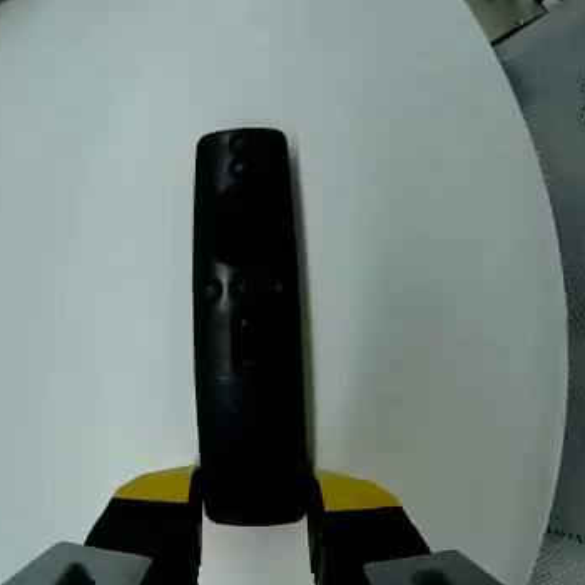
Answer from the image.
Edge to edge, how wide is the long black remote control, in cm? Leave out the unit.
3.5
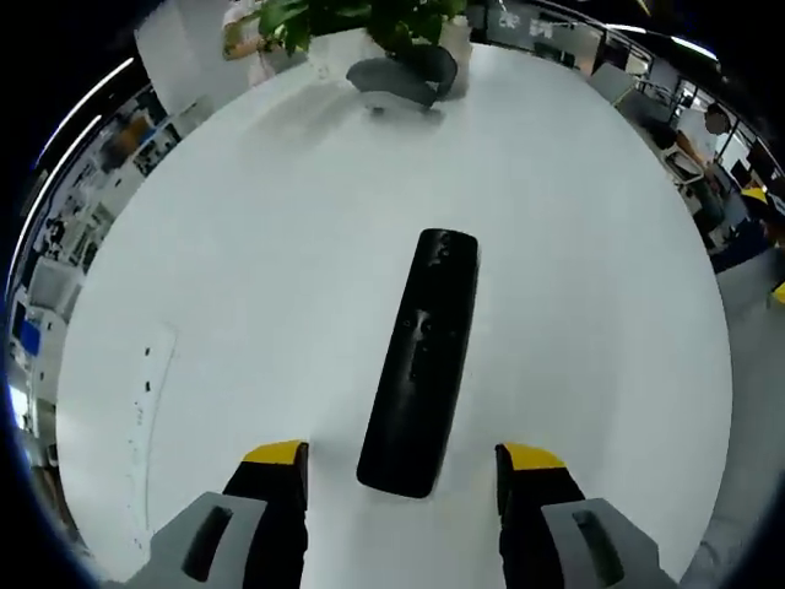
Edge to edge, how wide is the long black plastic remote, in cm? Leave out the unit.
3.8
